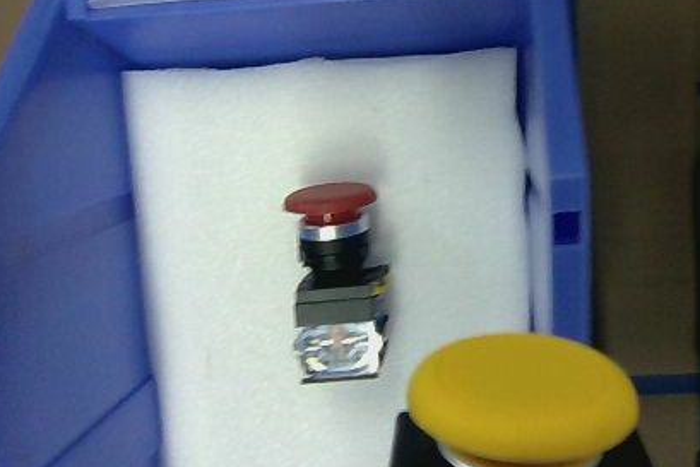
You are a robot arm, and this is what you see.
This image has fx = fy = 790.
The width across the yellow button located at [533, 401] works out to 1.5 in.
